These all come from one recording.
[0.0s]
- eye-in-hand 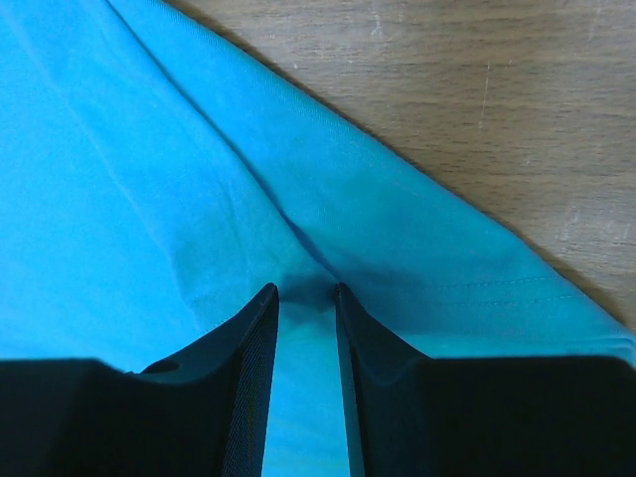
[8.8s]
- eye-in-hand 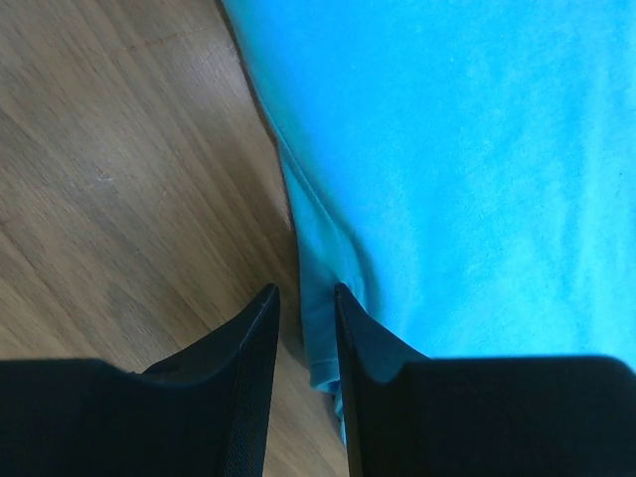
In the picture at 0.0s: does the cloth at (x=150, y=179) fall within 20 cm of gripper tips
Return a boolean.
True
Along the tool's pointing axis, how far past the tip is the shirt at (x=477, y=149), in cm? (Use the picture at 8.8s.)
4.5 cm.
